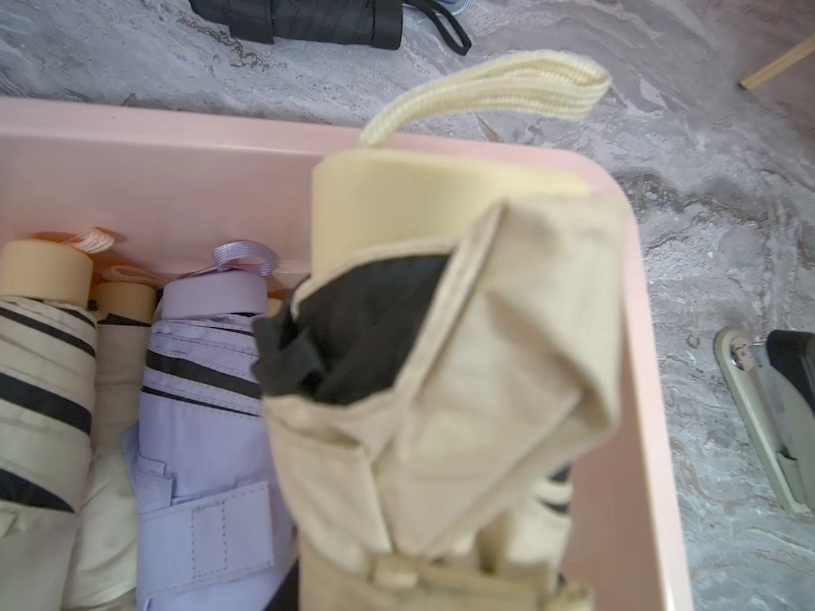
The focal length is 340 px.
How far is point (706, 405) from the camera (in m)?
0.297
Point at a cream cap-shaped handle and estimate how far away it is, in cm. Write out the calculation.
Position in the image: (43, 270)
Endpoints: (39, 299), (46, 241)
Apparent size = sqrt((46 - 39)^2 + (299 - 241)^2) = 58 px
Actual size: about 2.3 cm
Distance from the camera = focal length * actual size / apparent size = 340 * 2.3 / 58 = 13.5 cm
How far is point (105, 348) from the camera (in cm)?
16.5
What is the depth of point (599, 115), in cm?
32.5
